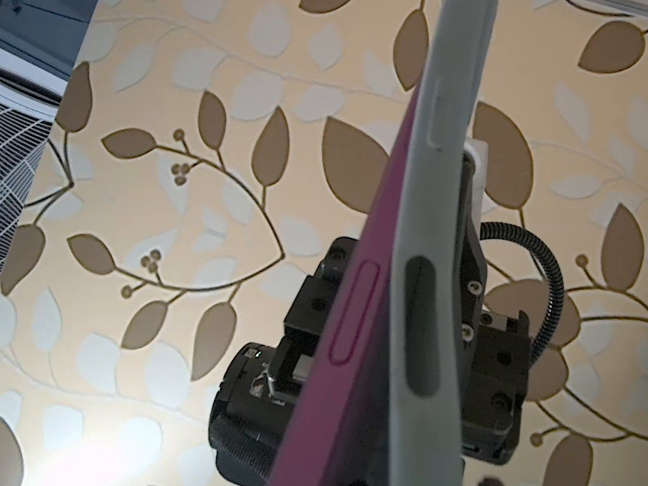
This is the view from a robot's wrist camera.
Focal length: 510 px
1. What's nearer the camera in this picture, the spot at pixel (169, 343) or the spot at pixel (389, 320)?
spot at pixel (389, 320)
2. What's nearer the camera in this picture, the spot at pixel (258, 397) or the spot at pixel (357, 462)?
spot at pixel (357, 462)
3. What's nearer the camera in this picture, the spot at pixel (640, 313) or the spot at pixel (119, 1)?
spot at pixel (640, 313)
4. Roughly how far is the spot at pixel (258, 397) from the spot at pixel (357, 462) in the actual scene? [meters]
0.209
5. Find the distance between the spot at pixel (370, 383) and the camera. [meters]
0.082
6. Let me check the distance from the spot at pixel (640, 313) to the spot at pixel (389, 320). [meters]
0.684
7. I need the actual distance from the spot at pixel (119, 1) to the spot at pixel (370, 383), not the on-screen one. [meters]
0.918
